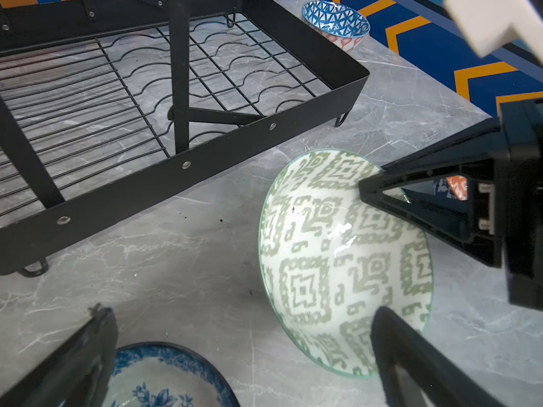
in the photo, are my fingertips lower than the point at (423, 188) yes
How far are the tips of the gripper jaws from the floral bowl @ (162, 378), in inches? 4.5
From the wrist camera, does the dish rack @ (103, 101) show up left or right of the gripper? left
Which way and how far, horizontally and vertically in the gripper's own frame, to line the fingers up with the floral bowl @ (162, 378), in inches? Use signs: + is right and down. (-2.0, 3.8)
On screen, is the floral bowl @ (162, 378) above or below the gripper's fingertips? below
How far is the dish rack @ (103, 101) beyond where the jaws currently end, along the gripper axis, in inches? 10.6
